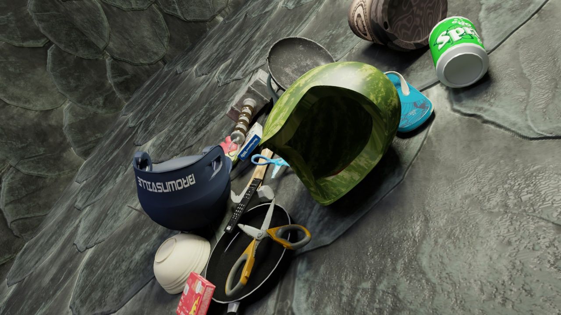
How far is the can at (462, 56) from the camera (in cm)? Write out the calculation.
Edge pixels: (449, 17), (468, 86)
Physical span across the view: about 13.6 cm
Span in pixels = sqrt((468 - 449)^2 + (86 - 17)^2) = 72 px
Focal length: about 400 px
Depth = focal length * physical span / span in pixels = 400 * 13.6 / 72 = 75.6 cm
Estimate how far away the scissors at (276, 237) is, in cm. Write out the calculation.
Edge pixels: (225, 293), (310, 233)
Physical span across the view: about 19.8 cm
Span in pixels = sqrt((310 - 225)^2 + (293 - 233)^2) = 104 px
Depth = focal length * physical span / span in pixels = 400 * 19.8 / 104 = 76.2 cm
